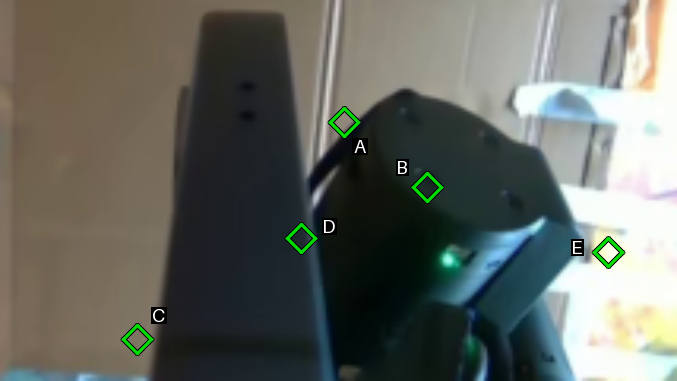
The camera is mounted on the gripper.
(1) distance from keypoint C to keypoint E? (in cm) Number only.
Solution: 72
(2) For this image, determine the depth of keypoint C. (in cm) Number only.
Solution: 107
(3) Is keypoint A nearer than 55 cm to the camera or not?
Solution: No.
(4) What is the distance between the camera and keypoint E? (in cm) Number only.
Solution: 119
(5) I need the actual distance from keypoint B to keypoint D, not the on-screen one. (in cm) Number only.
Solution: 13
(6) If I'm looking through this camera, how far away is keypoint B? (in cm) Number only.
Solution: 21
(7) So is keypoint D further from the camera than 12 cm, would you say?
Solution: No.
